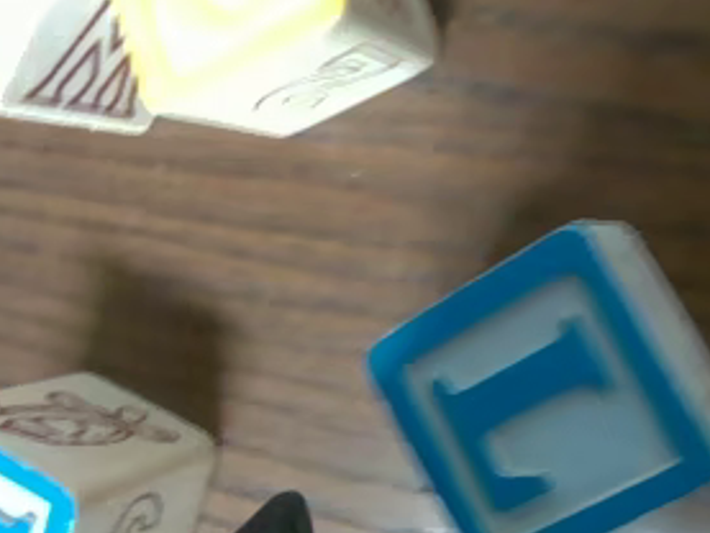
<question>The spot at pixel <152, 395> or the spot at pixel <619, 178>: which one is nearer the camera?
A: the spot at pixel <619, 178> B: the spot at pixel <152, 395></question>
<answer>A</answer>
<question>What distance separates the spot at pixel <226, 311> from the camera?
A: 14 cm B: 20 cm</question>
<answer>A</answer>
<question>The spot at pixel <426, 365> vs the spot at pixel <321, 270>, which is nearer the lens?
A: the spot at pixel <426, 365> B: the spot at pixel <321, 270></question>
<answer>A</answer>
<question>Can you tell me which is farther away, the spot at pixel <490, 55> or the spot at pixel <144, 219>?
A: the spot at pixel <144, 219> B: the spot at pixel <490, 55></question>
<answer>A</answer>
